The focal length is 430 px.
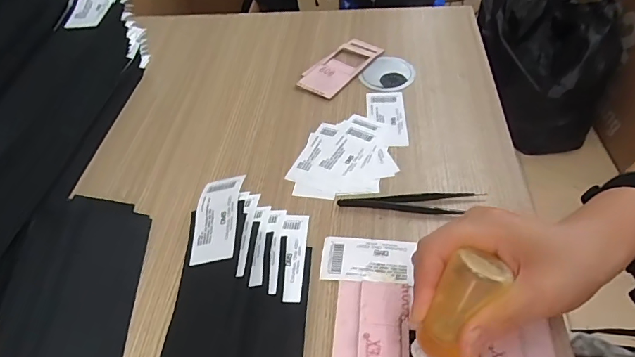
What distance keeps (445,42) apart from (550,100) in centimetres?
89.1

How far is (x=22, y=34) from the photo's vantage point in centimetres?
45.3

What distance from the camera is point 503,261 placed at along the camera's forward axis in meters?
0.249

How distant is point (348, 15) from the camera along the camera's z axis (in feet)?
1.967

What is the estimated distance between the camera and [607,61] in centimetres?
122.1

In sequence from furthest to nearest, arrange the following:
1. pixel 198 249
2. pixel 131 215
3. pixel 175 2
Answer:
pixel 175 2, pixel 131 215, pixel 198 249

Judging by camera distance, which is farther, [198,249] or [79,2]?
[79,2]

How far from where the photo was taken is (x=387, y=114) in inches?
18.09

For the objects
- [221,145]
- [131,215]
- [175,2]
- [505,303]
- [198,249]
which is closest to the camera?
[505,303]

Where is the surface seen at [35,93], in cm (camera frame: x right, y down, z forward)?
(-29.9, -9.1, 45.5)

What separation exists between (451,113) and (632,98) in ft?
3.633

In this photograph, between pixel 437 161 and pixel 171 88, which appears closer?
pixel 437 161

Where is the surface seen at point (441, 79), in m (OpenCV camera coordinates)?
(0.140, -0.113, 0.488)

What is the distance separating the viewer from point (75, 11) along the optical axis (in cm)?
48.8

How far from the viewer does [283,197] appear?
0.395m

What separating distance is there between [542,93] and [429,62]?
926mm

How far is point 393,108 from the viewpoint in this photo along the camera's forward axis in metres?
0.463

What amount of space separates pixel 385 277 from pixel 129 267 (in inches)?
8.32

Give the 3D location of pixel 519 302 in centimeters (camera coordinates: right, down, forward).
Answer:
(11.3, 7.0, 24.1)

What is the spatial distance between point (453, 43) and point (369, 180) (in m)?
0.252

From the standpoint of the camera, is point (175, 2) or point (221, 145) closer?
point (221, 145)

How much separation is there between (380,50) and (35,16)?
0.386 metres

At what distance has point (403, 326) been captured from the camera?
303 millimetres
